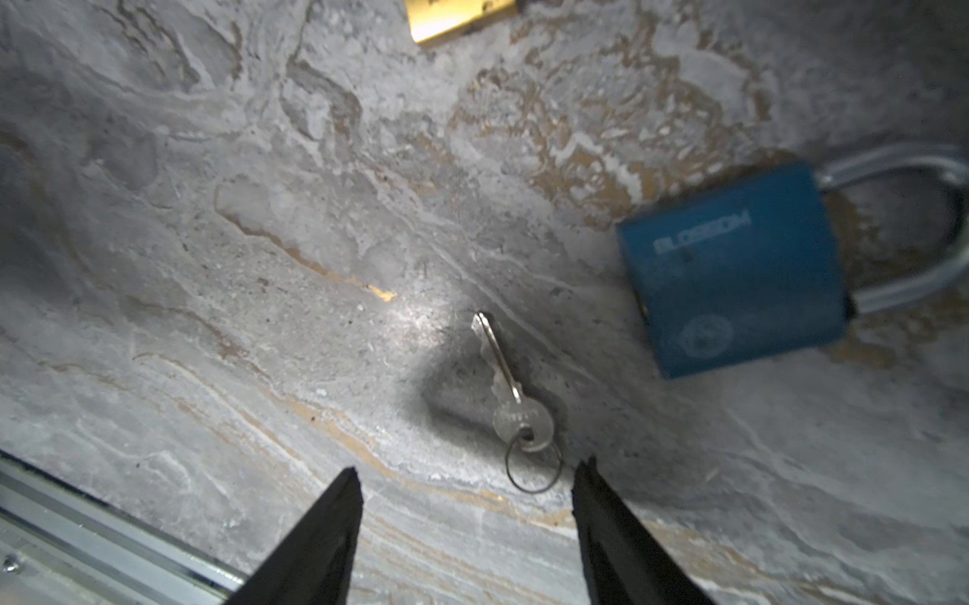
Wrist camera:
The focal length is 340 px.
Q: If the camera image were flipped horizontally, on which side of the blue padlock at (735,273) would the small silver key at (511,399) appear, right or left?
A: Right.
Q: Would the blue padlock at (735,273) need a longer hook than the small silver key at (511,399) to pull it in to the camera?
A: No.
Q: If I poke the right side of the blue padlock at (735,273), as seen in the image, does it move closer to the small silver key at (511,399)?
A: Yes.
